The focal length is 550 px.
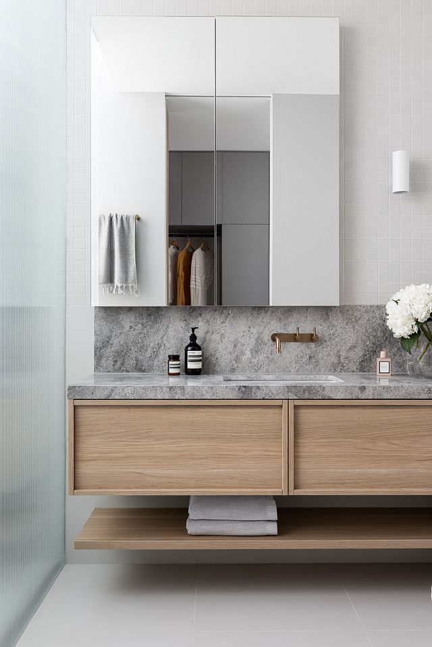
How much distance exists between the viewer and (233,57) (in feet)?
7.78

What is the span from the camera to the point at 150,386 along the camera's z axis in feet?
6.47

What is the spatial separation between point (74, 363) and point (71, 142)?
0.98 metres

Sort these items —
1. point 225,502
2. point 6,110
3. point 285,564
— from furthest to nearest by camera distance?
point 285,564, point 225,502, point 6,110

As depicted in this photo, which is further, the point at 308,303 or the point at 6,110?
the point at 308,303

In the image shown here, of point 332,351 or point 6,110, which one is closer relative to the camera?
point 6,110

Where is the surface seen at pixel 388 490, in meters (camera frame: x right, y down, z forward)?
(0.62, 0.60, 1.96)

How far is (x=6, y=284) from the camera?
1734 millimetres

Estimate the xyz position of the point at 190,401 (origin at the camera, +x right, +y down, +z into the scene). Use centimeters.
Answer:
(-9, 28, 197)

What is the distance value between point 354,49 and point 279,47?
13.6 inches

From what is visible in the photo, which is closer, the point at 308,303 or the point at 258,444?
the point at 258,444

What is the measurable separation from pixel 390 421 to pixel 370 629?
728mm

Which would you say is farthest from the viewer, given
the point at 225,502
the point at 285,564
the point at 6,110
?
the point at 285,564

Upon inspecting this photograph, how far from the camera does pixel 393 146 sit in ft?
8.01

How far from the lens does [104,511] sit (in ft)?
7.76

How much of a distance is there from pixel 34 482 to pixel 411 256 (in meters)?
1.84

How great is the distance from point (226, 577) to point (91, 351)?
113cm

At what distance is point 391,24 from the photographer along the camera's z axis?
2.43 meters

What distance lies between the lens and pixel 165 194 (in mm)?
2371

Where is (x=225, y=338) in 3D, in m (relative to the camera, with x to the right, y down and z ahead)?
(0.04, 0.07, 2.45)

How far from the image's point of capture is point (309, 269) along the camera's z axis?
2.40m

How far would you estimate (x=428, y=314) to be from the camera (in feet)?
7.12

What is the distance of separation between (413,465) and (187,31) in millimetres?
2001
